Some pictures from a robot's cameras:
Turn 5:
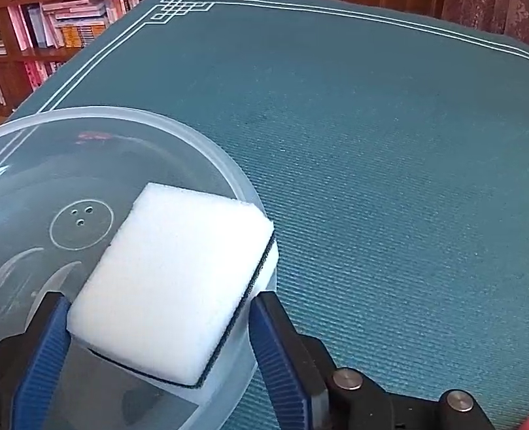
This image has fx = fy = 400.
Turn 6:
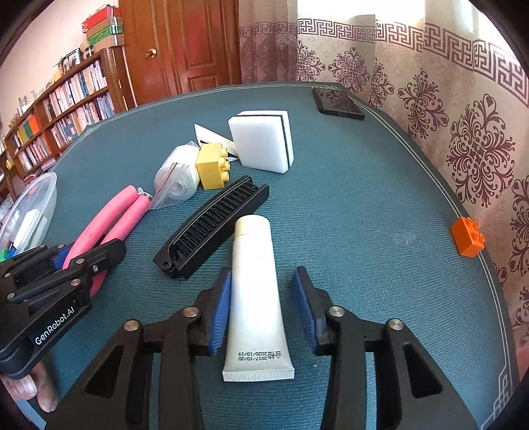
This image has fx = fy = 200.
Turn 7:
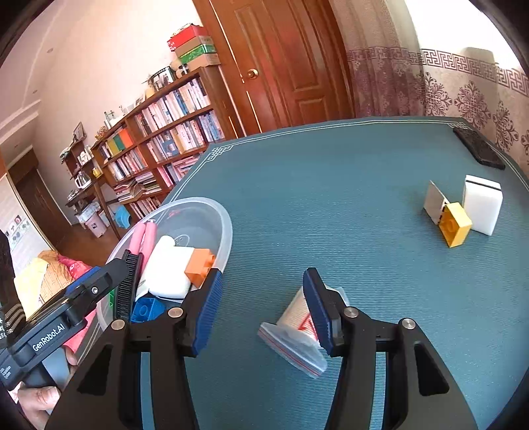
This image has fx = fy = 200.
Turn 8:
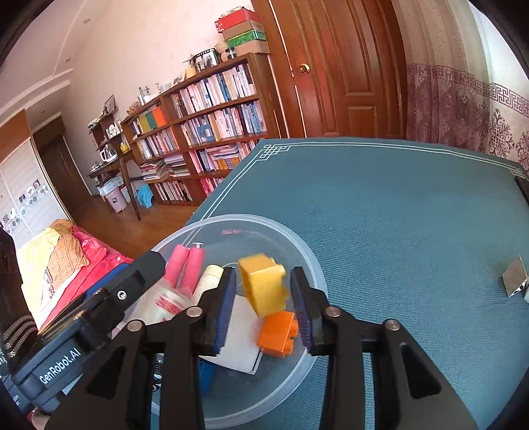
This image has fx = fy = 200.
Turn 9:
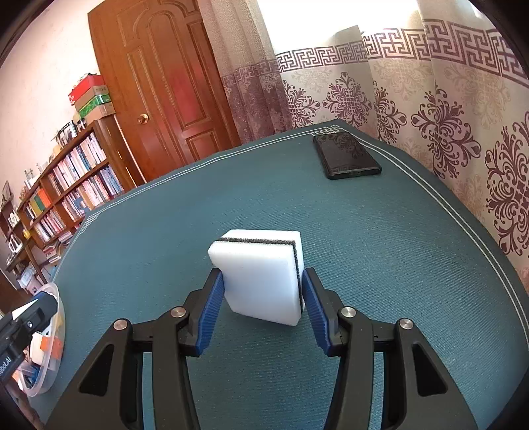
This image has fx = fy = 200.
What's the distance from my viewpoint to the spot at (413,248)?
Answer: about 140 millimetres
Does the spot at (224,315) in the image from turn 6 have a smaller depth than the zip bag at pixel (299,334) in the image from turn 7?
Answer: yep
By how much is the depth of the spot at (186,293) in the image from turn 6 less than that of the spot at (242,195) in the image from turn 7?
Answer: 196 millimetres
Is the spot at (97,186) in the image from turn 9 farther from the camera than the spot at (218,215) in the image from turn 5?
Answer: yep
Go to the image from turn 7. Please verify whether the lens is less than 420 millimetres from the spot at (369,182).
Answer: yep
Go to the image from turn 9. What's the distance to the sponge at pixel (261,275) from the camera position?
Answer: about 103 millimetres
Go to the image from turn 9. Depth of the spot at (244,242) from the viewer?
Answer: about 109 millimetres
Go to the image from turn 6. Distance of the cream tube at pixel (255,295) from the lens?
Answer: about 101 millimetres
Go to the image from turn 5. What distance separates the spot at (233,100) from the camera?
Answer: about 285 millimetres
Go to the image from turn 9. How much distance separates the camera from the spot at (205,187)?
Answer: about 329 millimetres
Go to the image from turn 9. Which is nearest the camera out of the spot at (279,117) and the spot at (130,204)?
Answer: the spot at (130,204)
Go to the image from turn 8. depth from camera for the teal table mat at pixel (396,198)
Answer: about 232 millimetres
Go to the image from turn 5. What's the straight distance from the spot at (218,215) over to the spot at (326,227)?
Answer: about 100 millimetres
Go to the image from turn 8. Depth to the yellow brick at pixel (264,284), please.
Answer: about 112 millimetres
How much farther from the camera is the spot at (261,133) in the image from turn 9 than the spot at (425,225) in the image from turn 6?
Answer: 524 millimetres
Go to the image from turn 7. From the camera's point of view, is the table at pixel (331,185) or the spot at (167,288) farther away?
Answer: the table at pixel (331,185)
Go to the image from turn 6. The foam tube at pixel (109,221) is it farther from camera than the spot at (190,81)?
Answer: nope
